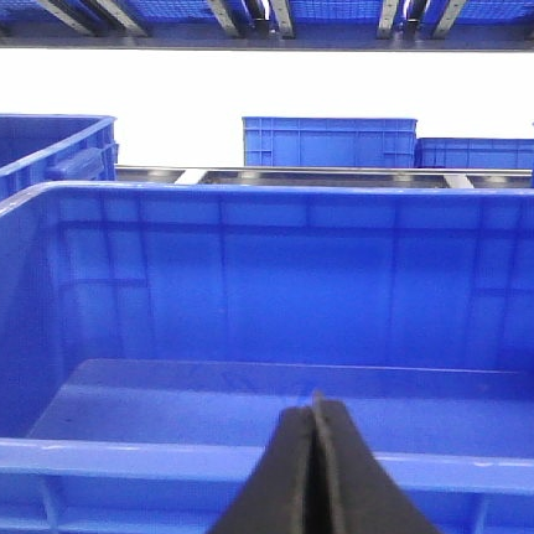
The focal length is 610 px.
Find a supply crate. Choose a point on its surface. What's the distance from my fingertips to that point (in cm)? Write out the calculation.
Where the fingertips would meet: pixel (318, 450), depth ≈ 11.7 cm
Supply crate: pixel (276, 141), depth ≈ 151.6 cm
Ahead = object depth - fingertip depth = 151.6 - 11.7 = 139.9 cm
Right of the fingertips ≈ -6.6 cm
Down from the fingertips ≈ -38.3 cm
Distance = sqrt(ahead^2 + right^2 + down^2) = sqrt(139.9^2 + (-6.6)^2 + (-38.3)^2) = 145.2 cm
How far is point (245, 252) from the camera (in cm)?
49.1
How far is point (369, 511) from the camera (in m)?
0.077
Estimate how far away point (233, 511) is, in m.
0.079
